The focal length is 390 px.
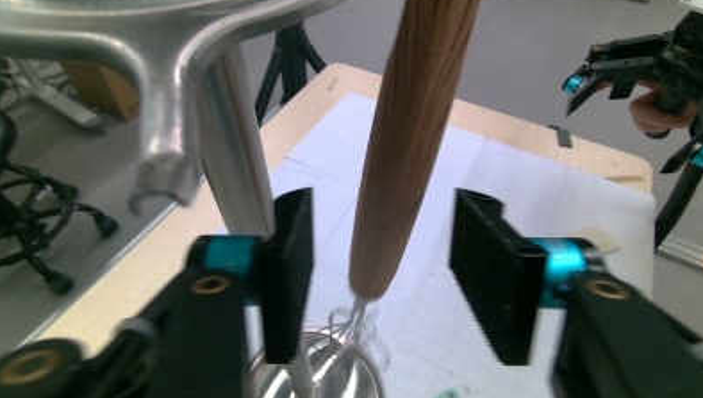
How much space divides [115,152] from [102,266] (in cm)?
51.6

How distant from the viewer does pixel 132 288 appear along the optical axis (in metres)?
0.45

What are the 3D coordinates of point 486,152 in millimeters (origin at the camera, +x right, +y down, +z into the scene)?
(208, -72, 601)

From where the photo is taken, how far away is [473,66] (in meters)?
1.87

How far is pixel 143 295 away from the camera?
1.434 ft

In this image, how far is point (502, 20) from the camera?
2.19m

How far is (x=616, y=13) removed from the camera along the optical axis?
89.59 inches

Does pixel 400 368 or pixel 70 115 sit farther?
pixel 70 115

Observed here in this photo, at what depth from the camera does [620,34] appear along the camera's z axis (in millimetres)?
2120

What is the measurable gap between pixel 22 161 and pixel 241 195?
5.809 ft

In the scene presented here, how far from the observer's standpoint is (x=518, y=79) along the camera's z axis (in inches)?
71.26

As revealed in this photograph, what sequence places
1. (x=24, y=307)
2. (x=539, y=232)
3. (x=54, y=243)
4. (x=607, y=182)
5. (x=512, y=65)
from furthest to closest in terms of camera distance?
1. (x=512, y=65)
2. (x=54, y=243)
3. (x=24, y=307)
4. (x=607, y=182)
5. (x=539, y=232)

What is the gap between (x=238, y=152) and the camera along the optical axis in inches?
4.20

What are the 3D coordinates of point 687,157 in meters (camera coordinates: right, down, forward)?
(0.267, -0.032, 0.308)

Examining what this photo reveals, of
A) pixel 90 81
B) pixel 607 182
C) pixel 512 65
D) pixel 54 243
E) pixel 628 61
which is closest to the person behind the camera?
pixel 628 61

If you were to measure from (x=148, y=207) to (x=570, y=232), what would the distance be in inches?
49.30

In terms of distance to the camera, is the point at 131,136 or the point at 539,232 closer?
the point at 539,232

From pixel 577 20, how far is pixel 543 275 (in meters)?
2.67

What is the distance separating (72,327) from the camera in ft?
1.38

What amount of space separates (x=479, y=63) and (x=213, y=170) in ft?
6.59

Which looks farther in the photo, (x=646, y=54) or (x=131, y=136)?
(x=131, y=136)

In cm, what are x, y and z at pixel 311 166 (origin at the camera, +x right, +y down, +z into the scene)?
(-5.9, -4.7, 57.1)
